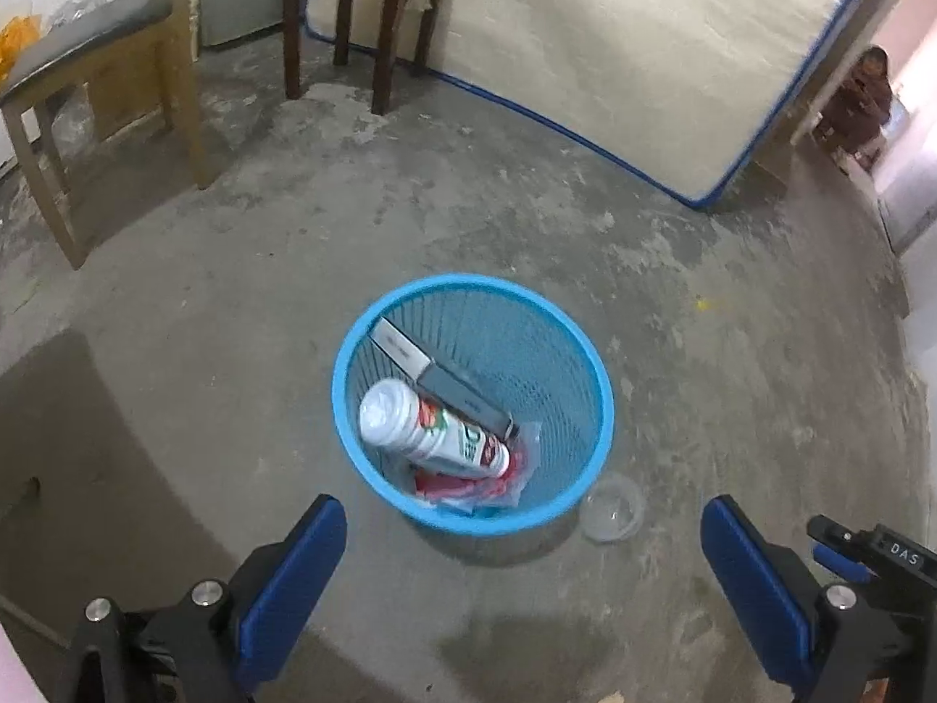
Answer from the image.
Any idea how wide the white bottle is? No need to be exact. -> Looks like 6cm.
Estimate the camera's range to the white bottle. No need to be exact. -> 36cm or so.
